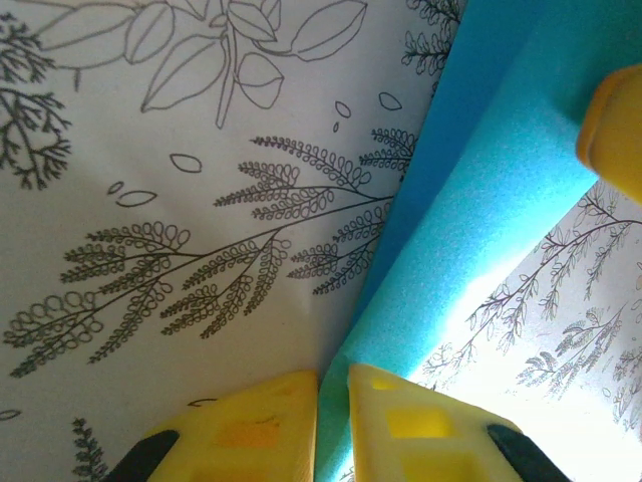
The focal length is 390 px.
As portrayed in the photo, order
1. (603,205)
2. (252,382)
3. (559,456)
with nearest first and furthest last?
(252,382) → (603,205) → (559,456)

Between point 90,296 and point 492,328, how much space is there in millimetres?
117

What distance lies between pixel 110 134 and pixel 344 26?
0.050m

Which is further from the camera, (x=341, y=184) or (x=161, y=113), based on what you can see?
(x=341, y=184)

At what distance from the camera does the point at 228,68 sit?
0.069 metres

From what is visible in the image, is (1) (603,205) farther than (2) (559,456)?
No

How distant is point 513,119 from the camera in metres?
0.070

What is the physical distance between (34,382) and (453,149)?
86 millimetres

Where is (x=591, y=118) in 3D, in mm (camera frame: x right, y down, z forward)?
(40, -18, 58)

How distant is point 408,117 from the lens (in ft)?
0.306

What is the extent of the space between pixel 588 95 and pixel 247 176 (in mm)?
62

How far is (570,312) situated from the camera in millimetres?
159

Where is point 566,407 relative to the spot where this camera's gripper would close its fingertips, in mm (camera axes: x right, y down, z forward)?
(108, 41, 82)

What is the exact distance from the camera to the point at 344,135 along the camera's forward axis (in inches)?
3.33

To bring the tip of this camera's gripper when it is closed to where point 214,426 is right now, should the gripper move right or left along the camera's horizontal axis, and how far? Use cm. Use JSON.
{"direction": "left", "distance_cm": 2.1}

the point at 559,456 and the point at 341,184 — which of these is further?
the point at 559,456

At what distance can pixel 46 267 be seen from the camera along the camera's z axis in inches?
2.38

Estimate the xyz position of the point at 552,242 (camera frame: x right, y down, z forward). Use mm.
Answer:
(82, 0, 140)

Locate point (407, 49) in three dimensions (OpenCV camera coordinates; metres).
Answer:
(0.019, -0.044, 0.089)

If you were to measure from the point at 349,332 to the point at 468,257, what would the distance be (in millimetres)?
33

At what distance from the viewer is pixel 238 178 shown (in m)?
0.074

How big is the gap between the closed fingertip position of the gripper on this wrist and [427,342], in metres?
0.025

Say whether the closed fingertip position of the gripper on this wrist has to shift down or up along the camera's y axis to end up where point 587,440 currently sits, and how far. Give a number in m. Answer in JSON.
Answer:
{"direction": "down", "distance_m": 0.067}

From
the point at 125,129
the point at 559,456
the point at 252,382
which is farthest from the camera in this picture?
the point at 559,456

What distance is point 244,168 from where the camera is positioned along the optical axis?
0.074m

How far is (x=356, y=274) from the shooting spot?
94 millimetres
